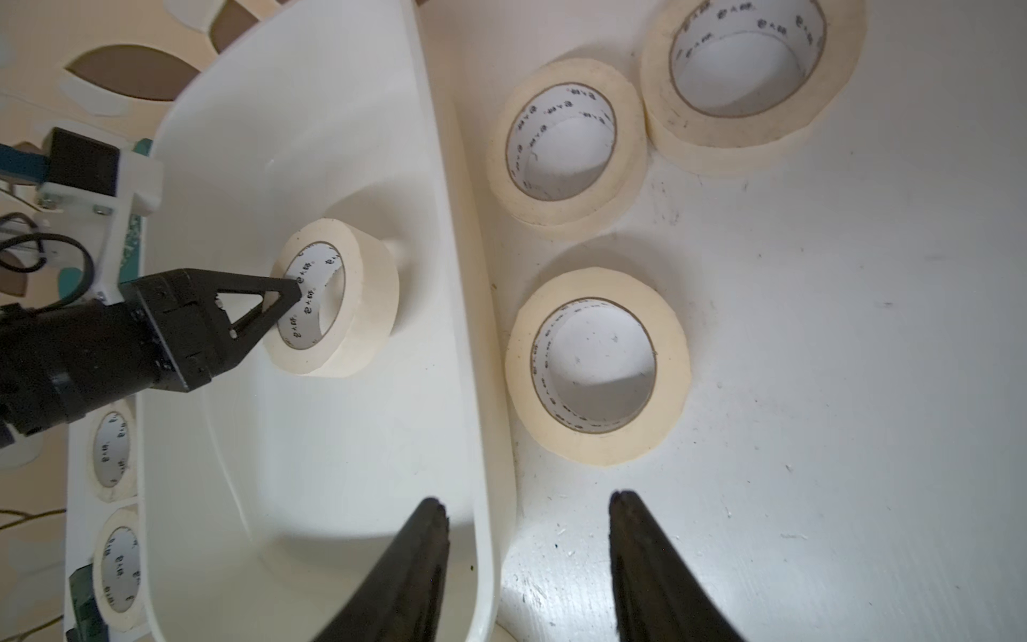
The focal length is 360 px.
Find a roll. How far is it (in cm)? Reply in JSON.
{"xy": [597, 349], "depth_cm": 26.3}
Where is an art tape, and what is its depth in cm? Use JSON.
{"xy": [746, 68], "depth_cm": 24.4}
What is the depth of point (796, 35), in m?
0.225
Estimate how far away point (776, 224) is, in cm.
22.9
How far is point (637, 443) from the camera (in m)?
0.212
